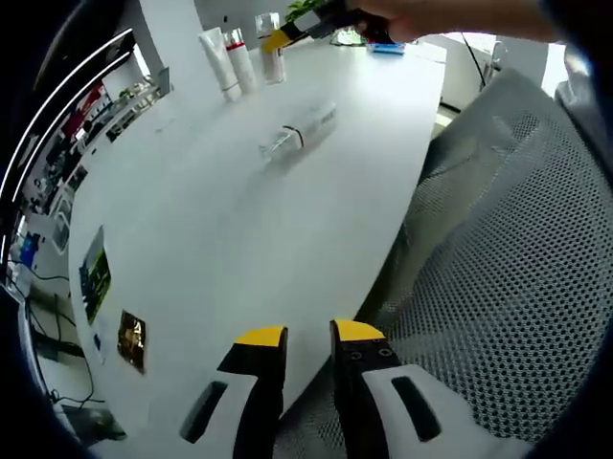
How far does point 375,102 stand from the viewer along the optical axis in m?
0.278

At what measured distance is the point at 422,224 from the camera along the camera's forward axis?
165mm

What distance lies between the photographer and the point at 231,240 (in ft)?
0.585

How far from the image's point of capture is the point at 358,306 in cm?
13.7

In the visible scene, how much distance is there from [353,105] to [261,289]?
0.968 ft

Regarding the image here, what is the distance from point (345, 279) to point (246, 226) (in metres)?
0.101

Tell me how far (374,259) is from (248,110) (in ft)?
1.092

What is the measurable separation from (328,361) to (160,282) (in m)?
0.178

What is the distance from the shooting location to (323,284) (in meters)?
0.149

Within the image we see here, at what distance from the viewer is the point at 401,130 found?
0.760ft

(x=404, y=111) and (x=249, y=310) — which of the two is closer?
(x=249, y=310)

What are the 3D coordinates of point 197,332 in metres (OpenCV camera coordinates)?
(-0.096, 0.088, 0.138)

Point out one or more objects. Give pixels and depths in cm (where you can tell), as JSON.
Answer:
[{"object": "grey mesh chair", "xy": [498, 239]}, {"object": "clear bottle", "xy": [300, 129]}, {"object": "held bottle", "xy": [274, 67], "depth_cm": 21.8}, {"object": "tube", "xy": [215, 59]}]

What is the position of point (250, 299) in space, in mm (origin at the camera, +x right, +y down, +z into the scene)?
(-47, 56, 149)

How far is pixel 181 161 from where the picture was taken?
265 mm

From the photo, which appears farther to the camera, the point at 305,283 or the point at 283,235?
the point at 283,235

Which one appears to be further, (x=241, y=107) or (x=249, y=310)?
(x=241, y=107)

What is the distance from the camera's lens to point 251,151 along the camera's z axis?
0.241m
